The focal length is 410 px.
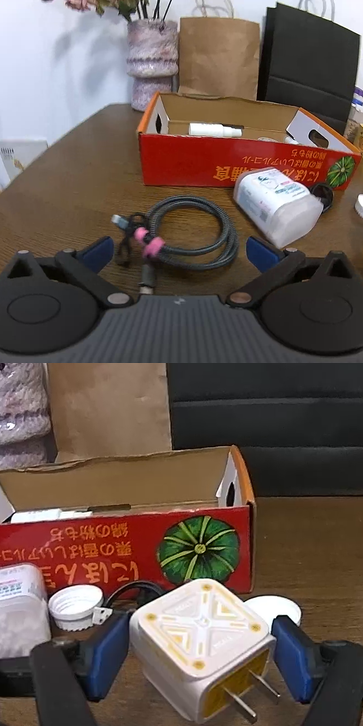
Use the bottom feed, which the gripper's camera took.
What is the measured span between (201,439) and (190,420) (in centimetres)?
2.7

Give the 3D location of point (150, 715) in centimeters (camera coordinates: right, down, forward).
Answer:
(-1.7, 9.0, 20.1)

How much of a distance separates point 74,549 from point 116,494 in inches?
8.95

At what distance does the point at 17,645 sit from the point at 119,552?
4.01 inches

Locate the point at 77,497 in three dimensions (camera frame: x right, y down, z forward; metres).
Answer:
(-0.135, -0.060, 0.516)

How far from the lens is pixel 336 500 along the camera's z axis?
47.6 centimetres

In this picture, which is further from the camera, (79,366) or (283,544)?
(79,366)

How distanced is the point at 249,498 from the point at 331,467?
24.8 cm

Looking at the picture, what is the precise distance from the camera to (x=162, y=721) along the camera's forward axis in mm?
196

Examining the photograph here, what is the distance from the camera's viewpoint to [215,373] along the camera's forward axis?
1.558 feet

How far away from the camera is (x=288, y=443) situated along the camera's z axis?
484 millimetres

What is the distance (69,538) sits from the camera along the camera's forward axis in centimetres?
29.0

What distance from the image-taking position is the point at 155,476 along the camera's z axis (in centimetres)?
49.7

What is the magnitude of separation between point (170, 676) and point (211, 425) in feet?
1.392

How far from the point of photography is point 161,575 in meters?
0.299

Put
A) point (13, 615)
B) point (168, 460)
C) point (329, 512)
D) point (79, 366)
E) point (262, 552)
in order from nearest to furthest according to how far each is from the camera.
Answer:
point (13, 615)
point (262, 552)
point (329, 512)
point (168, 460)
point (79, 366)

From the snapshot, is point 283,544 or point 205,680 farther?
point 283,544

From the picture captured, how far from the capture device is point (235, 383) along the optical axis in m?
0.473

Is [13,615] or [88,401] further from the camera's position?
[88,401]

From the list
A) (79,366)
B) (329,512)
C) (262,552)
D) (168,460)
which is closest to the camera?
(262,552)

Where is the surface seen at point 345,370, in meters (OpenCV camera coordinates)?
(0.197, -0.208, 0.430)

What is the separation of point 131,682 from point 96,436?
446 mm

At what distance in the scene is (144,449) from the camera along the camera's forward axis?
1.873ft
